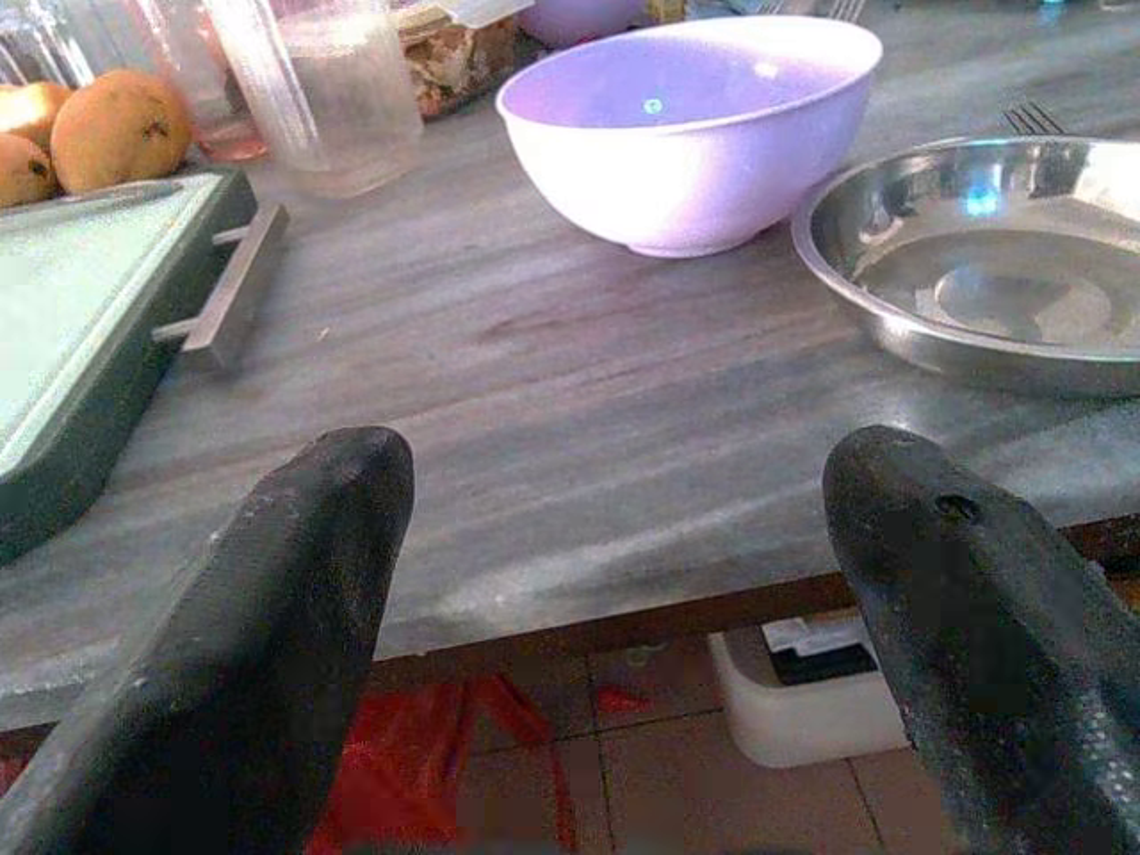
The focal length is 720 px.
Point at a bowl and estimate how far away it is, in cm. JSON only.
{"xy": [695, 127], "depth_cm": 20.6}
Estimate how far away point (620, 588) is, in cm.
16.9
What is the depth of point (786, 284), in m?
0.244
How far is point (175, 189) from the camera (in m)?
0.382
